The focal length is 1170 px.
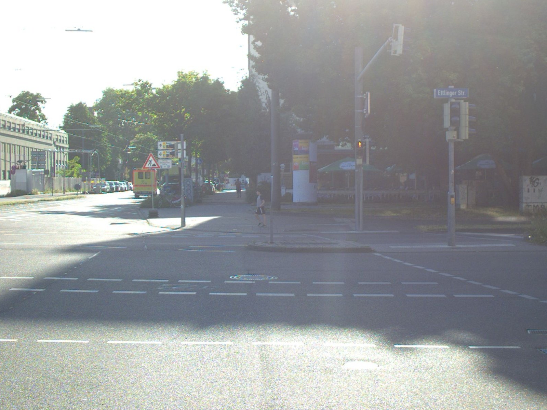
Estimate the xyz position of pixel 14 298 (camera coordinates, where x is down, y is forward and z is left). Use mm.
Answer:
(1220, 15386, 3408)

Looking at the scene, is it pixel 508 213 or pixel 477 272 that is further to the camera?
pixel 508 213

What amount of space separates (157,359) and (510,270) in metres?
11.2

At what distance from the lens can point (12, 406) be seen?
8.16 metres

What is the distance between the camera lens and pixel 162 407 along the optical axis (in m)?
8.27

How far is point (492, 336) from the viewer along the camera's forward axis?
12.5m

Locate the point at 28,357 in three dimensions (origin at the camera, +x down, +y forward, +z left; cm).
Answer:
(134, 1032, 216)

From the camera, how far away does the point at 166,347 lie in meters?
11.2

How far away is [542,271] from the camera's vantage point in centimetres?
2031

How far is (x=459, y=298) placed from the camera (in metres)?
16.3

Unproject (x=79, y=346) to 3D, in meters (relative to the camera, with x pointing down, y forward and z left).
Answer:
(1.34, 11.12, 1.85)

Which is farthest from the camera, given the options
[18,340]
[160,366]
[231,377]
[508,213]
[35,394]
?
[508,213]

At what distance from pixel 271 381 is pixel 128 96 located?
232 feet

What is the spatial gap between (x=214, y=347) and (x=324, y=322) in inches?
95.3

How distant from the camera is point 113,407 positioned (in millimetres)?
8245

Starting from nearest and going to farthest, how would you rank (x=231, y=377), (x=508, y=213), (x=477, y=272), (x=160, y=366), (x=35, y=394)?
(x=35, y=394) < (x=231, y=377) < (x=160, y=366) < (x=477, y=272) < (x=508, y=213)

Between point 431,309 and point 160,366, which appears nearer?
point 160,366

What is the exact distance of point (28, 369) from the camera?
31.9 ft

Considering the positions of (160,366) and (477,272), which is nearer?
(160,366)

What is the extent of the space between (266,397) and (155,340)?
10.7ft

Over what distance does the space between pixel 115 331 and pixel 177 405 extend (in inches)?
162

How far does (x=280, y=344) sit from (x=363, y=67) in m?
34.6

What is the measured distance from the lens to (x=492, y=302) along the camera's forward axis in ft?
51.7
